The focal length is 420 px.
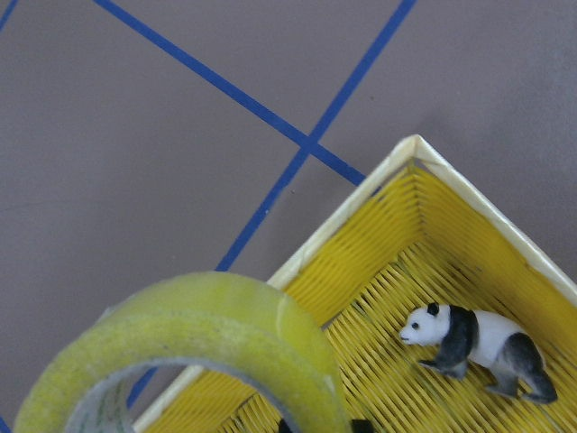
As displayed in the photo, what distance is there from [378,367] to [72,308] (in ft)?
0.944

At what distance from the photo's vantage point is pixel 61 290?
1.318ft

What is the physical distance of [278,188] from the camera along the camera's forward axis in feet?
1.126

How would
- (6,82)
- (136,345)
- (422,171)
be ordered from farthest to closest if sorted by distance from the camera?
(6,82) > (422,171) > (136,345)

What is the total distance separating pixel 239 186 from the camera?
0.355m

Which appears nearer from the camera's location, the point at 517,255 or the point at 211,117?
the point at 517,255

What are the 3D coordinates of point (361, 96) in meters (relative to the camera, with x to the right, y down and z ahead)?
(0.057, -0.094, 0.330)

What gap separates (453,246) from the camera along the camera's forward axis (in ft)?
0.901

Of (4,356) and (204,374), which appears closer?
(204,374)

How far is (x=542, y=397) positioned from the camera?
0.751ft

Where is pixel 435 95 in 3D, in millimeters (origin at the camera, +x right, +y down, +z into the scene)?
(110, -90, 312)

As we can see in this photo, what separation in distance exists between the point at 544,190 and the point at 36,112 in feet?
1.563

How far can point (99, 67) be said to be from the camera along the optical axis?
418 millimetres

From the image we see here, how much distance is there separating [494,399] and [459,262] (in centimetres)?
9.0

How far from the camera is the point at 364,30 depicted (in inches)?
13.16

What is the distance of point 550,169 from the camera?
28.2cm

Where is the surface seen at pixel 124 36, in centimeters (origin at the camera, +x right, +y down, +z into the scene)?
(-16.3, -17.7, 41.2)

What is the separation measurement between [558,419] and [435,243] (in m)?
0.130

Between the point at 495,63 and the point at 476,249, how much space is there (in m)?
0.143

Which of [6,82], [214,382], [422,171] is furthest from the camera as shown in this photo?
[6,82]

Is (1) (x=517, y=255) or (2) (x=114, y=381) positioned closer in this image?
(2) (x=114, y=381)

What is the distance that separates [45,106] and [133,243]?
188mm

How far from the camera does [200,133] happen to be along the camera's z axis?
373 millimetres
